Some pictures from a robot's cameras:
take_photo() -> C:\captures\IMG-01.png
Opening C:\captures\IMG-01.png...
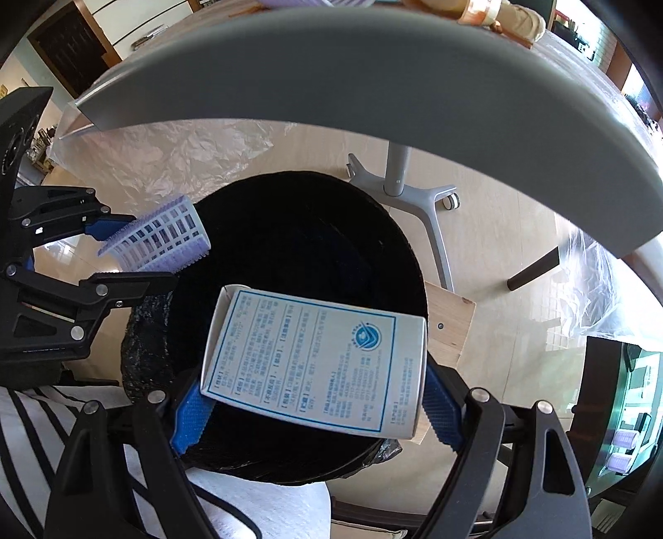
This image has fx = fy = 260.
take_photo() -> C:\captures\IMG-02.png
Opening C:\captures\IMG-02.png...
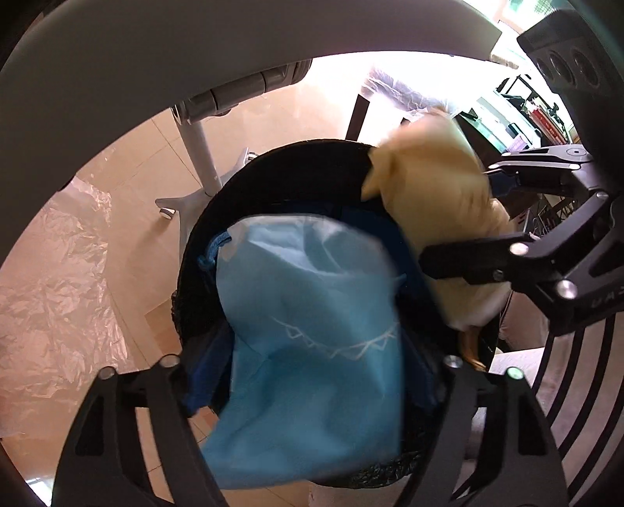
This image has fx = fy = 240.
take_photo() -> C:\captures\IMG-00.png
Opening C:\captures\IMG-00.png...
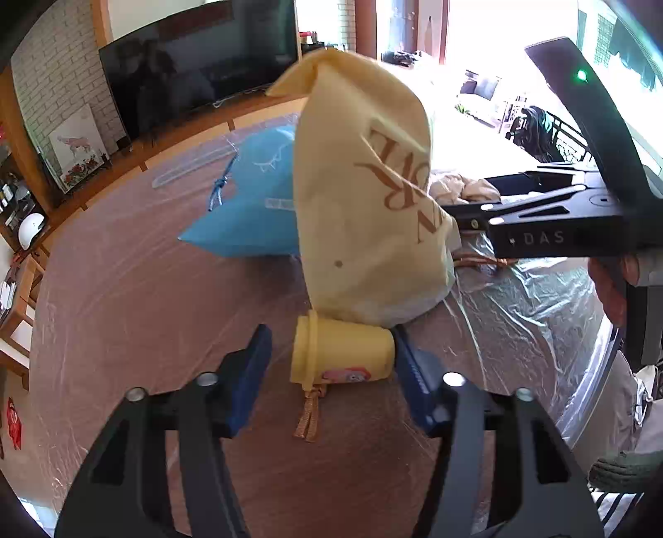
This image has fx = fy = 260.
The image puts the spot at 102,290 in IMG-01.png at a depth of 9.0 cm.
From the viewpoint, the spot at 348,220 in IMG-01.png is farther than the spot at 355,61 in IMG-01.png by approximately 15.7 cm.
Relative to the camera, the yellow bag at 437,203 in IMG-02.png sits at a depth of 8.3 cm.
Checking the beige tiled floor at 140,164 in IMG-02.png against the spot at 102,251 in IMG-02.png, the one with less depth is the spot at 102,251 in IMG-02.png.
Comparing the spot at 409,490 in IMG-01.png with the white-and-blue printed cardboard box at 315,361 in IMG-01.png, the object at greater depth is the spot at 409,490 in IMG-01.png.
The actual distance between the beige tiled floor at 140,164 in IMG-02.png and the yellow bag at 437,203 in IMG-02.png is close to 129.5 cm.
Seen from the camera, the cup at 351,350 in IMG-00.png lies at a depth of 9.6 cm.
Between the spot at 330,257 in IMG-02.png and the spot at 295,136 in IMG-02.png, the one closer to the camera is the spot at 330,257 in IMG-02.png.
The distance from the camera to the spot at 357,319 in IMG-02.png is 7.0 cm.
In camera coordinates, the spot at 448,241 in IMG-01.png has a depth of 87.1 cm.
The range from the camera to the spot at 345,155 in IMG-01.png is 101.7 cm.
